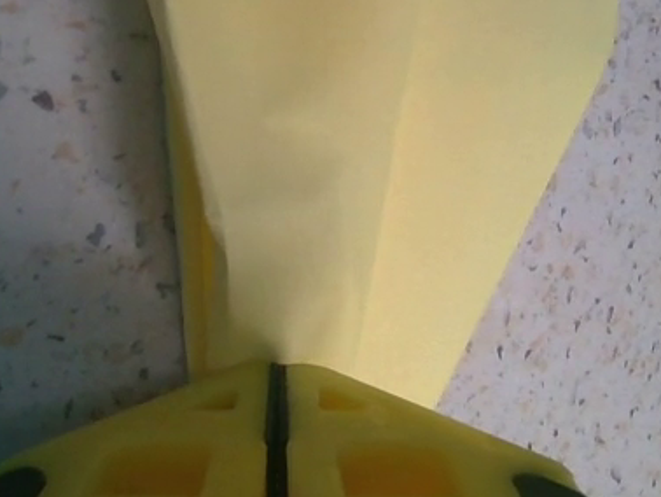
how do i move the hand so it points straight at the yellow paper at (385, 35), left/right and up/down
Tell me briefly.
About 2 cm right and 4 cm up.
Along the gripper's pointing direction, how far is the fingertip plane from the yellow paper at (385, 35)? Tell me briefly.
That'd be 3 cm.
